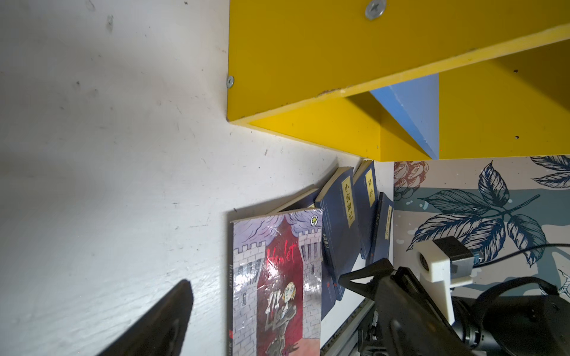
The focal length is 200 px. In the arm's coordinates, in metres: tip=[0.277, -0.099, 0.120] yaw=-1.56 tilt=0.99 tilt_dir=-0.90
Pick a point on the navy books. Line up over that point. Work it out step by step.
Navy books: pixel (341, 221)
Spot straight below the gripper: (178, 247)
Gap right in the picture ≈ 0.274 m
Gap up in the picture ≈ -0.011 m, after correcting for the viewing angle (in raw pixels, the point is above the landing spot)
Picture right, in the arm's axes = (cos(yaw), sin(yaw)) = (cos(-1.56), sin(-1.56)) = (0.011, -1.000)
Picture up, in the arm's axes = (-sin(yaw), cos(yaw)) = (1.000, 0.011)
Move = gap right * picture right + gap up * picture up = 0.274 * (0.011, -1.000) + (-0.011) * (1.000, 0.011) = (-0.008, -0.274) m
Goal = tip + move = (0.277, -0.099) + (-0.008, -0.274) = (0.269, -0.373) m
Length of the move = sqrt((-0.008)^2 + (-0.274)^2) = 0.274 m
Lined up before moving (within 0.02 m)? 0.274 >= 0.02, so no
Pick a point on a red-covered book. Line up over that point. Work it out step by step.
Red-covered book: pixel (278, 277)
Spot straight below the gripper: (178, 247)
Gap right in the picture ≈ 0.107 m
Gap up in the picture ≈ -0.051 m
Picture right, in the arm's axes = (cos(yaw), sin(yaw)) = (cos(-1.56), sin(-1.56)) = (0.011, -1.000)
Picture up, in the arm's axes = (-sin(yaw), cos(yaw)) = (1.000, 0.011)
Move = gap right * picture right + gap up * picture up = 0.107 * (0.011, -1.000) + (-0.051) * (1.000, 0.011) = (-0.050, -0.108) m
Goal = tip + move = (0.277, -0.099) + (-0.050, -0.108) = (0.227, -0.207) m
Length of the move = sqrt((-0.050)^2 + (-0.108)^2) = 0.119 m
Lined up before moving (within 0.02 m)? 0.119 >= 0.02, so no
